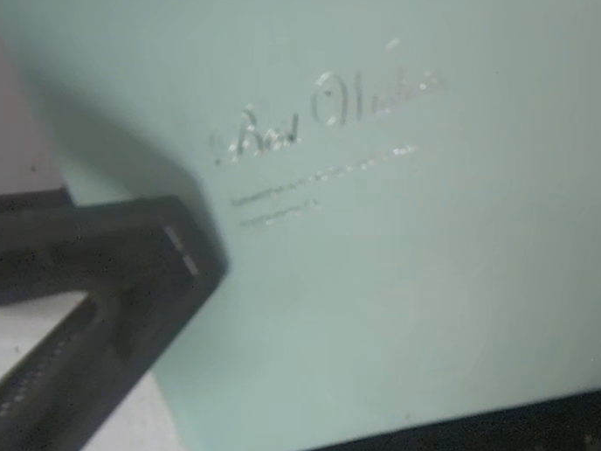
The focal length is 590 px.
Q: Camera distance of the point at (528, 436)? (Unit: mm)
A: Maybe 113 millimetres.
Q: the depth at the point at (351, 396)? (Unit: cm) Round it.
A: Roughly 11 centimetres.
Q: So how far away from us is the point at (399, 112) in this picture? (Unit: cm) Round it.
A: It's about 9 centimetres away.
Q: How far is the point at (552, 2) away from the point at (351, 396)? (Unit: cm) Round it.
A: About 7 centimetres.
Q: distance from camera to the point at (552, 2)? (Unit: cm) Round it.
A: Around 7 centimetres.
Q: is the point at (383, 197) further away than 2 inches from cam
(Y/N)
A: Y
